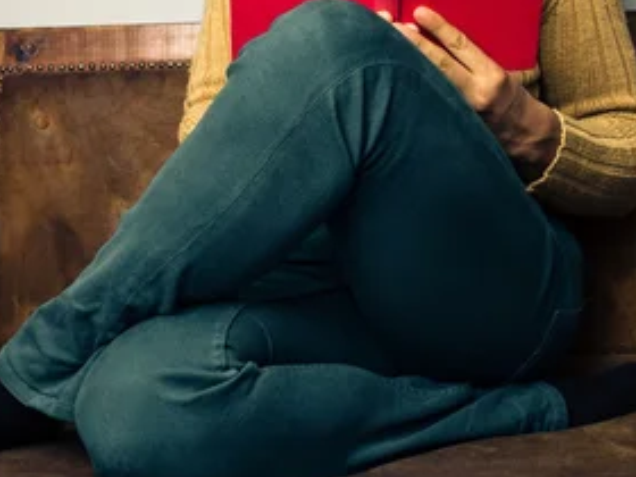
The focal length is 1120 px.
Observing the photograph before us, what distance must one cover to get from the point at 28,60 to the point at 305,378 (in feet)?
2.95

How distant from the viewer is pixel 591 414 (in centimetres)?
124

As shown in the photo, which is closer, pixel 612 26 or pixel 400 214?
pixel 400 214

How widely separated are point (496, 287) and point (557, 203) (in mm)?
253

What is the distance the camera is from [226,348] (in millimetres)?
1049

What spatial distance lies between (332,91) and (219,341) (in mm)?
254

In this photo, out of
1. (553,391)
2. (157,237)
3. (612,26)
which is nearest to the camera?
(157,237)

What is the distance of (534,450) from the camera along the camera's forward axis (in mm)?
1131

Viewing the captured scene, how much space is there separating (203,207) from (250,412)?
19 cm

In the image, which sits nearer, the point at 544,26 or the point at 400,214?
the point at 400,214

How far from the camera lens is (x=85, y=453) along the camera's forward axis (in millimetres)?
1187

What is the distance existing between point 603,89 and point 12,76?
898mm

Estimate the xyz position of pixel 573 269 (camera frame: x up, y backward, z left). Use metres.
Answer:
(-0.04, -1.28, -0.30)

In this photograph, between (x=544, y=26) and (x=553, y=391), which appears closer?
(x=553, y=391)

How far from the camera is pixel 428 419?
1165 millimetres

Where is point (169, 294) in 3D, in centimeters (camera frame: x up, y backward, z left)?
(-5, -107, 14)

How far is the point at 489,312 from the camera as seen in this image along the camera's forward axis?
45.4 inches

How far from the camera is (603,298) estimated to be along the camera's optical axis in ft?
5.25

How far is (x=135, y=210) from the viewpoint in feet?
3.54

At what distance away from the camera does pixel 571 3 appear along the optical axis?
4.88 ft

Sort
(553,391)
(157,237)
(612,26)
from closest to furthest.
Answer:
(157,237) → (553,391) → (612,26)

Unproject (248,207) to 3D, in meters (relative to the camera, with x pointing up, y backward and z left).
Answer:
(0.03, -1.03, 0.06)

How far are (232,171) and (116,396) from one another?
23 cm
